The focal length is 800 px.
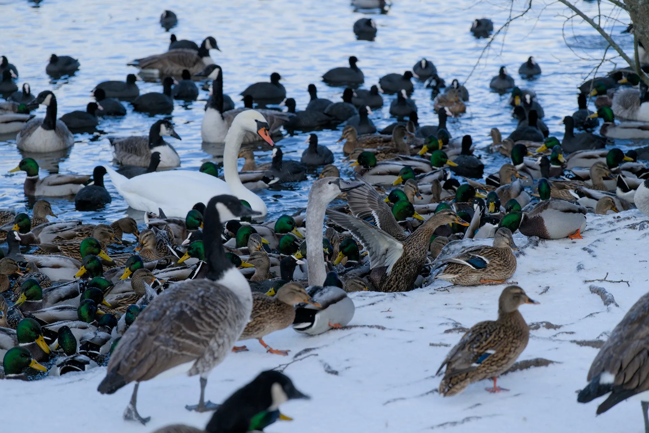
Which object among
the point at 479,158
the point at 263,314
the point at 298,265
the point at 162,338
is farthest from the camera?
the point at 479,158

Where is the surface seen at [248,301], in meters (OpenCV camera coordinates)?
(-0.46, 0.51, 4.82)

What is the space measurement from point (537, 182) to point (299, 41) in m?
14.0

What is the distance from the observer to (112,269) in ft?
31.4

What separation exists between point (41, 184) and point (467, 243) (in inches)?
309

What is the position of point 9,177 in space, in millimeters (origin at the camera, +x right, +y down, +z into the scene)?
(-5580, -687, 14188)

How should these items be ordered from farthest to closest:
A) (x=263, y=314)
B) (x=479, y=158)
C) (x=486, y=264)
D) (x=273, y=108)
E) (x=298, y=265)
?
(x=273, y=108) → (x=479, y=158) → (x=298, y=265) → (x=486, y=264) → (x=263, y=314)

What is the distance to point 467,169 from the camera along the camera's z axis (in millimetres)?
14070

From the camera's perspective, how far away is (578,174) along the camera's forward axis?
1310cm

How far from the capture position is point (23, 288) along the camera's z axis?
8.60 meters

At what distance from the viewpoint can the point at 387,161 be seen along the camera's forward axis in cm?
1380

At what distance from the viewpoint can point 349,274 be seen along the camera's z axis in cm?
842

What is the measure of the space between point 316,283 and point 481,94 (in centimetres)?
1362

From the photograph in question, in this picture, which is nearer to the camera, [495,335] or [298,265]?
[495,335]

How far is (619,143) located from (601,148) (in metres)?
0.65

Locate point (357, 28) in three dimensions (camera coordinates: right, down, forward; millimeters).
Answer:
(1068, -6024, 25656)

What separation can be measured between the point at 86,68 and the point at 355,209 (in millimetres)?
15155

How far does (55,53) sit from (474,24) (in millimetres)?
12896

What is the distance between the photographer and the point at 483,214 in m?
10.0

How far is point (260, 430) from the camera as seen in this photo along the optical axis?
3.50 m

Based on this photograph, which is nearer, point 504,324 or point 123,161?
point 504,324

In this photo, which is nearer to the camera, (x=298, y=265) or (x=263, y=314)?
(x=263, y=314)

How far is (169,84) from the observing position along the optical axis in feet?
63.6
